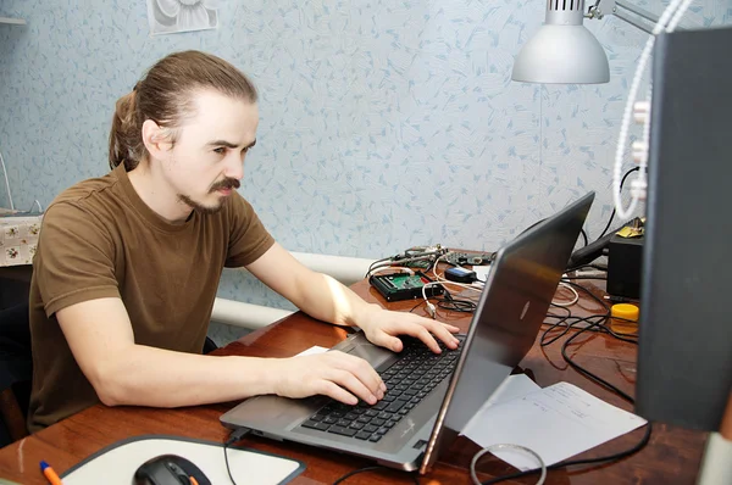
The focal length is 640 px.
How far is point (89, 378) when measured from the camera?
0.93 meters

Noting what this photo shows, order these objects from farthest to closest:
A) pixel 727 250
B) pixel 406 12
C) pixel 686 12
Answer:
pixel 406 12
pixel 686 12
pixel 727 250

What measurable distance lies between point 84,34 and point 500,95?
156cm

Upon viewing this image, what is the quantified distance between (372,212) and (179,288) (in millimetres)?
770

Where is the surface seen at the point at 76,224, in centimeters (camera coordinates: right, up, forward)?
(-48, 3, 107)

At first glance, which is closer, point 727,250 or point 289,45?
point 727,250

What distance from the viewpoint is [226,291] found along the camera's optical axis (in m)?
2.29

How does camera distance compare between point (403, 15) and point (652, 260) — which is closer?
point (652, 260)

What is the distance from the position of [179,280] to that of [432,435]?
0.76m

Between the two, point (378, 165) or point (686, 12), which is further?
point (378, 165)

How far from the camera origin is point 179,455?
2.48 feet

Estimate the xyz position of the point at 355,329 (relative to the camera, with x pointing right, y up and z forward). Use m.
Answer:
(-0.02, -0.16, 1.19)

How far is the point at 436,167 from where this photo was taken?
5.82ft

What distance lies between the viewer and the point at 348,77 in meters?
1.85

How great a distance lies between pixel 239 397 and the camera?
2.88ft

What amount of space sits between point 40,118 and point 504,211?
1.86 m

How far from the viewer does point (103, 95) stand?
2334 millimetres

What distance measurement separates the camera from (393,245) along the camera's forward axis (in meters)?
1.91

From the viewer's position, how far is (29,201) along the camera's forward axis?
264 centimetres

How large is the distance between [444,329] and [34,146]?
216 cm

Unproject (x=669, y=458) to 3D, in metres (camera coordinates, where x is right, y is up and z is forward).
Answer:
(0.34, -0.25, 0.73)

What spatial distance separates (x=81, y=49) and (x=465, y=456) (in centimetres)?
219

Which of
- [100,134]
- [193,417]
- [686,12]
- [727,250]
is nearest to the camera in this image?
[727,250]
